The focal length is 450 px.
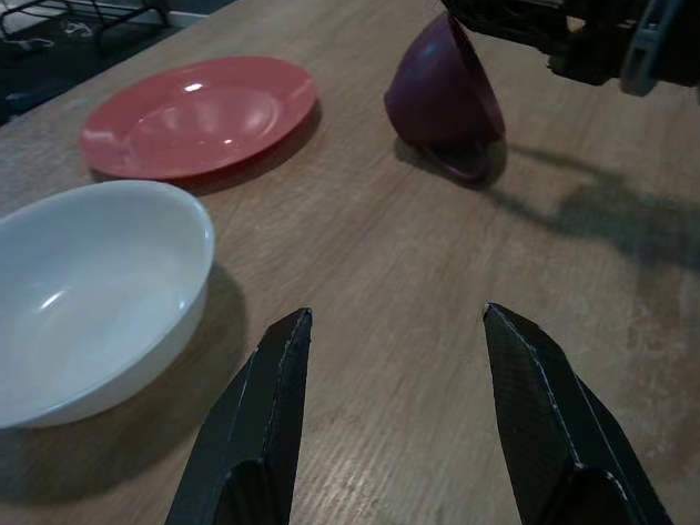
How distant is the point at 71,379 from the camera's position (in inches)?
9.09

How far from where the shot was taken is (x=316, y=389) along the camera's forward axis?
22.1 cm

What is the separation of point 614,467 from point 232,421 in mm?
58

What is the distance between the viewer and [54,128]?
443mm

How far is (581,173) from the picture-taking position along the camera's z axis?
31.3cm

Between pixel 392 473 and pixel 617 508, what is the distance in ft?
0.458

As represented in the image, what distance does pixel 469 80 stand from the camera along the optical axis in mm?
278

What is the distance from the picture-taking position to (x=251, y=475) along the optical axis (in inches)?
2.62

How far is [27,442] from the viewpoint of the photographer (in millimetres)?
218

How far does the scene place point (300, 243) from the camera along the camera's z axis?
0.960 ft

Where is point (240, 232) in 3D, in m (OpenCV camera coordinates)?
(-0.073, -0.020, 0.306)

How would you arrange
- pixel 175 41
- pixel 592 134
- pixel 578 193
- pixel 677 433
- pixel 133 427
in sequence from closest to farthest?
pixel 677 433 < pixel 133 427 < pixel 578 193 < pixel 592 134 < pixel 175 41

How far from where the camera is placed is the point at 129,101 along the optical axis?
1.419 feet

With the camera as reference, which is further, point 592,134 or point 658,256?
point 592,134

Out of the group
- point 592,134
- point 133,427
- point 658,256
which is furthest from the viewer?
point 592,134

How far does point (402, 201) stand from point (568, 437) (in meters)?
0.251

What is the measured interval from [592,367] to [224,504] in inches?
7.91

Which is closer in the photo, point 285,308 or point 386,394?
point 386,394

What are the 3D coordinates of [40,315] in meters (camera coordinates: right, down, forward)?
(-0.175, 0.030, 0.259)

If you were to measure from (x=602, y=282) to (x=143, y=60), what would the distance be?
54.9 centimetres

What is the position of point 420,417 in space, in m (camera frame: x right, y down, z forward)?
(0.032, 0.070, 0.205)

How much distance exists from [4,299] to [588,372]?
1.008ft

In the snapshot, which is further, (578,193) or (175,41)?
(175,41)
